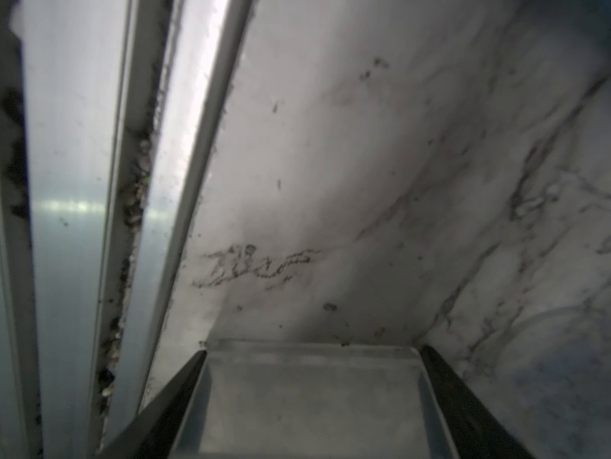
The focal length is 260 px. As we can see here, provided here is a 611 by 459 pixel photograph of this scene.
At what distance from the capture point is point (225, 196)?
69 millimetres

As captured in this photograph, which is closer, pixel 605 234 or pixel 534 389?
pixel 605 234

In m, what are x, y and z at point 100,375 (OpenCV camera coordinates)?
(-0.089, 0.059, 0.114)

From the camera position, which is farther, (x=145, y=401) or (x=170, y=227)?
(x=145, y=401)

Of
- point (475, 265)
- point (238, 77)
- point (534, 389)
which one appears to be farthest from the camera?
point (534, 389)

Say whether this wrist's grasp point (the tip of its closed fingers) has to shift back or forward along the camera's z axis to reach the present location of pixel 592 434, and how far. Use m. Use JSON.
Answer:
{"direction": "forward", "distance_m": 0.023}

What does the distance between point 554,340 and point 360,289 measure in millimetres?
73

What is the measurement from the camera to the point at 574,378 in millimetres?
100

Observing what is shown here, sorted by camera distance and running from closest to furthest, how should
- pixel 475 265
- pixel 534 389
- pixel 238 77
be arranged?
pixel 238 77, pixel 475 265, pixel 534 389

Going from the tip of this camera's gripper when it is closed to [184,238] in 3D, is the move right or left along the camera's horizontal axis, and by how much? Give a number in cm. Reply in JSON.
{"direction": "left", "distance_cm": 3.6}

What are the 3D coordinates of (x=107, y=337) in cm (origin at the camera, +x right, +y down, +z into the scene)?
(-7.7, 3.9, 10.1)

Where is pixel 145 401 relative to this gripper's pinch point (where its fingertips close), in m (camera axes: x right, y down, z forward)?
(-0.071, 0.024, 0.021)

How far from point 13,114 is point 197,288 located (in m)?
0.063

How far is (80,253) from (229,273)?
0.150 ft

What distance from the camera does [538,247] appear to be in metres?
0.072

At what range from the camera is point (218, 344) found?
96 millimetres

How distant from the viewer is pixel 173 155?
0.064 metres

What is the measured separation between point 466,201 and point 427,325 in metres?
0.044

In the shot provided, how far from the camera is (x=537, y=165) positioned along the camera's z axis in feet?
0.201

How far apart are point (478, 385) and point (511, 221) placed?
0.237 feet

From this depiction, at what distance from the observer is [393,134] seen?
0.059 meters

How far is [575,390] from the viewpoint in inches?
4.09

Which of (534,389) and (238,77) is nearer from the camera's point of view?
(238,77)

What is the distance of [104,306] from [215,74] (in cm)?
8.4

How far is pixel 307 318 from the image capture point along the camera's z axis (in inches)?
3.52

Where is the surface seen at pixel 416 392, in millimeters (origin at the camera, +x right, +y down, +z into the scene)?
(35, 48, 82)

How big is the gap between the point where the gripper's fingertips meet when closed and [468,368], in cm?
6.3
